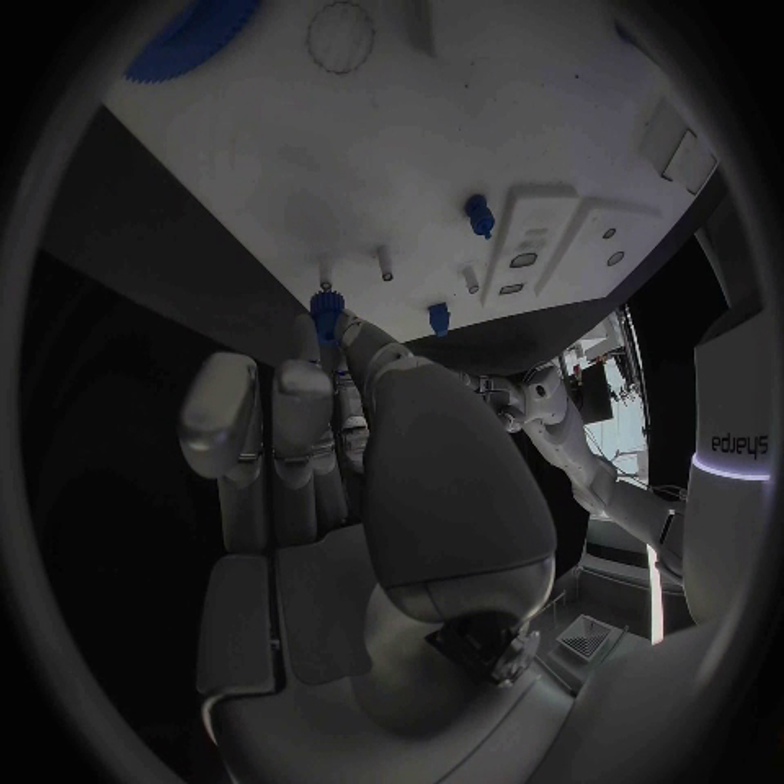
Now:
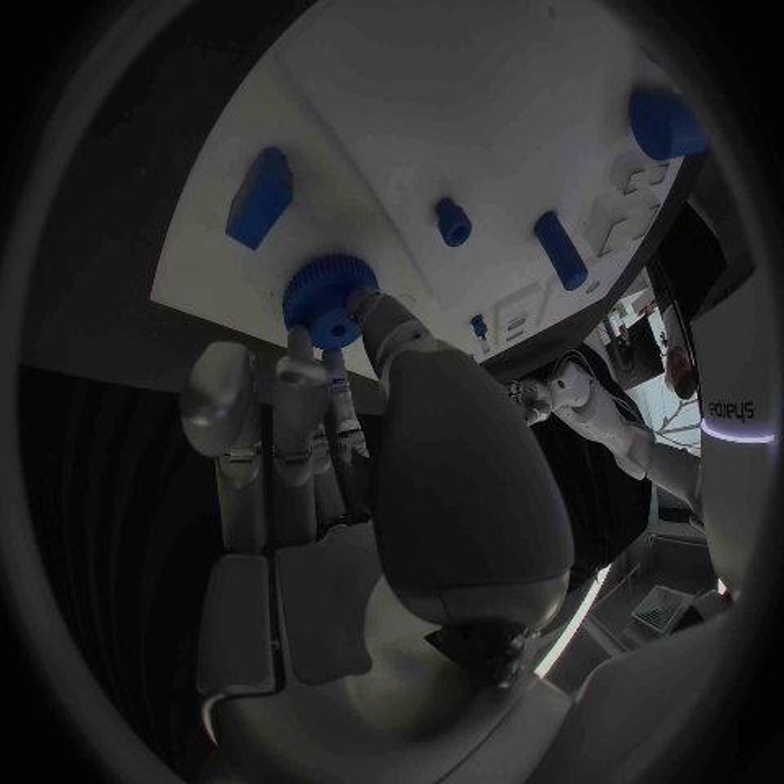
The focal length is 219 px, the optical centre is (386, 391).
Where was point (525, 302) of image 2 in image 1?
[552, 212]
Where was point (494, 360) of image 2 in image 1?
[465, 335]
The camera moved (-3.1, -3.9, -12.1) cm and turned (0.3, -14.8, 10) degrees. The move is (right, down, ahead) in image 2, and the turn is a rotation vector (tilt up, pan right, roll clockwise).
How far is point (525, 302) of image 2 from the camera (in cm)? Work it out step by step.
Match in image 1: (552, 212)
Lens distortion: too large to triangulate
Depth ≈ 19.4 cm
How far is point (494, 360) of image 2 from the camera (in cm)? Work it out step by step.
Match in image 1: (465, 335)
Lens distortion: too large to triangulate
Depth ≈ 37.9 cm
